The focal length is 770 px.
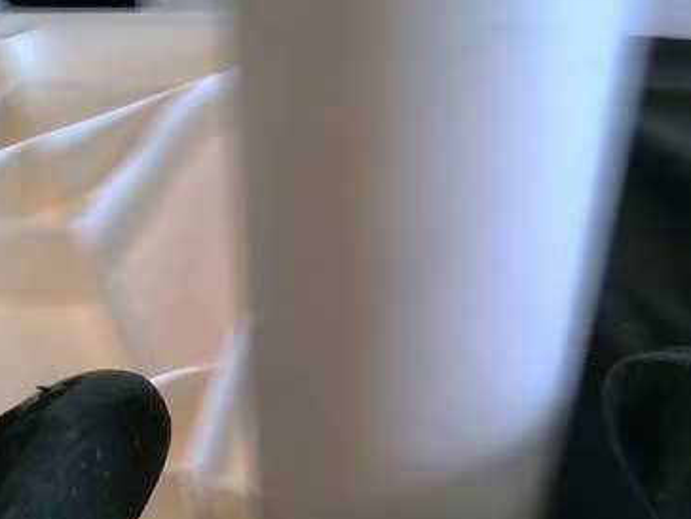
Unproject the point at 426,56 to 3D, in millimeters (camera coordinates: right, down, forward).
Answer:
(6, -16, 62)

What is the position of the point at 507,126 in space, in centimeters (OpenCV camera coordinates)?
(1.4, -1.1, 6.5)

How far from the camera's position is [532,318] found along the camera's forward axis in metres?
0.08

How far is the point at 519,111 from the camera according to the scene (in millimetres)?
65

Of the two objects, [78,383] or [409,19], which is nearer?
[409,19]

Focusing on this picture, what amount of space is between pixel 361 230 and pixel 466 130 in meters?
0.01

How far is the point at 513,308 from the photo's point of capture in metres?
0.07

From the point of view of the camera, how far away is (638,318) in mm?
241

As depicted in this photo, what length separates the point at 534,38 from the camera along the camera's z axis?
62 mm

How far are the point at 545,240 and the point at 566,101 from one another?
0.043 ft

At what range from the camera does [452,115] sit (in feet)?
0.21

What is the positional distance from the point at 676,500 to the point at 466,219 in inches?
1.67

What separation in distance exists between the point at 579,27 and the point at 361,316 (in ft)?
0.10

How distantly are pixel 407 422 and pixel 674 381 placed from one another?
0.03 m

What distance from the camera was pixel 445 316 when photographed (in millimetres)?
72

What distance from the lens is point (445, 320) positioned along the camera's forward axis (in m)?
0.07

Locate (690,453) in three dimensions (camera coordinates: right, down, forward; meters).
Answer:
(0.037, 0.021, 0.081)

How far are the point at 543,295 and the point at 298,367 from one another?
0.085 feet

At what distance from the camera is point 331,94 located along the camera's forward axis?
0.07 m
